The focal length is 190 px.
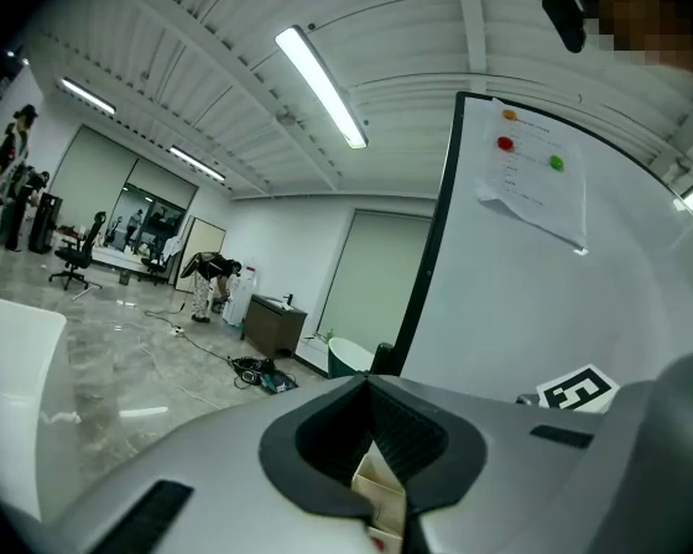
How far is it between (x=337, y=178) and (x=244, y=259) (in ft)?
8.711

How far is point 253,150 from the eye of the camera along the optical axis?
2.671 meters

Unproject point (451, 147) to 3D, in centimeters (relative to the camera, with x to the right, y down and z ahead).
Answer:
(18.4, -23.9, 27.2)

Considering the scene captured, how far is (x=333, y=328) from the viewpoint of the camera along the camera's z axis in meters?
2.733

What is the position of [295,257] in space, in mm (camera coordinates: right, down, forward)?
(-901, -338, 3245)

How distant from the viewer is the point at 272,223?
372.9cm

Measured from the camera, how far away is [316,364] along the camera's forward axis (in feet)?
8.286

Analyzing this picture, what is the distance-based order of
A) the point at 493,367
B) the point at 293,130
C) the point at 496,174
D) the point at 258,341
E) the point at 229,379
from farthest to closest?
the point at 258,341 → the point at 293,130 → the point at 229,379 → the point at 496,174 → the point at 493,367

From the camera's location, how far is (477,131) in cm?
25.9

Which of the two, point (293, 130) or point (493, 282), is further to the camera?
point (293, 130)

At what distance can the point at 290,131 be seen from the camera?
6.191 ft

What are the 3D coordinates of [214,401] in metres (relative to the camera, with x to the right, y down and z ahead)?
(-1.155, 1.045, 1.254)

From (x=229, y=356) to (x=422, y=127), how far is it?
3394 millimetres

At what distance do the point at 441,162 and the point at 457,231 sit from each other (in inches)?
87.63

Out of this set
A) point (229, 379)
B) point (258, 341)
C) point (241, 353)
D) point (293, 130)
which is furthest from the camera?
point (258, 341)

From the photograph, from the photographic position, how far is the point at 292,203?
3.593 metres

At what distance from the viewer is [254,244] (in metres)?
3.867

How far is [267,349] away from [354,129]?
282.8cm

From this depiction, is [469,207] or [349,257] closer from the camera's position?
[469,207]

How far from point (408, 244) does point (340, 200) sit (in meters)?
1.421

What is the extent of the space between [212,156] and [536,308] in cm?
431.6

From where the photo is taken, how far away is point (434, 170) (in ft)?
6.493

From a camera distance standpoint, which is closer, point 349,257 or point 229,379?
point 229,379
